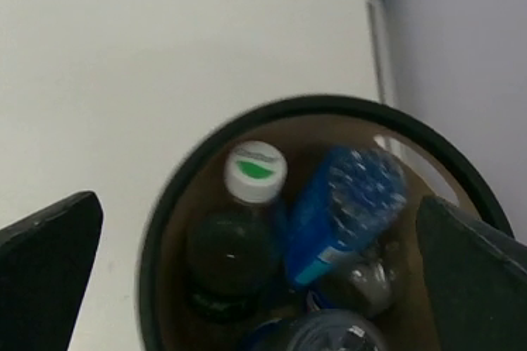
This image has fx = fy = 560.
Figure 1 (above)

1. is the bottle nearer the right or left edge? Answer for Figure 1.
right
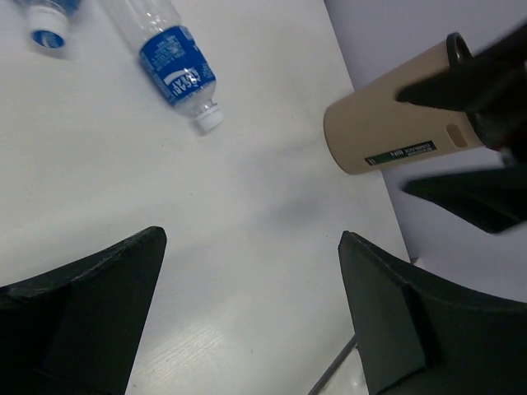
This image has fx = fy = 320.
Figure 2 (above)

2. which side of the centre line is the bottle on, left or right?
left
